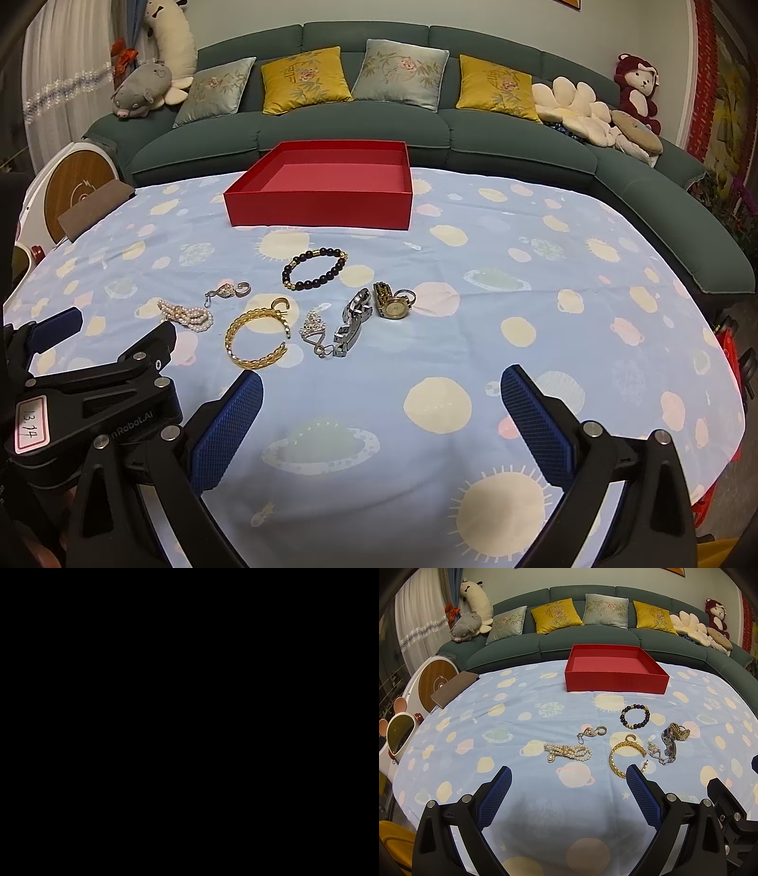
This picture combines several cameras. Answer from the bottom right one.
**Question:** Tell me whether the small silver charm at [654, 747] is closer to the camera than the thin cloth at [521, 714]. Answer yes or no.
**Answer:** yes

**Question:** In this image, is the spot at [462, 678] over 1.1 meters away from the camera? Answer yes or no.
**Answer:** no

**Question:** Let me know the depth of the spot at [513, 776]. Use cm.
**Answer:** 19.3 centimeters

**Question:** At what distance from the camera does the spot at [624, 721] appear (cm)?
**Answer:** 24.1 centimeters

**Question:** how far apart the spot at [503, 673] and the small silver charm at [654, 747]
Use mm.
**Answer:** 517 millimeters

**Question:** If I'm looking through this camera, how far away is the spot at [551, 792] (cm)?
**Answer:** 17.3 centimeters

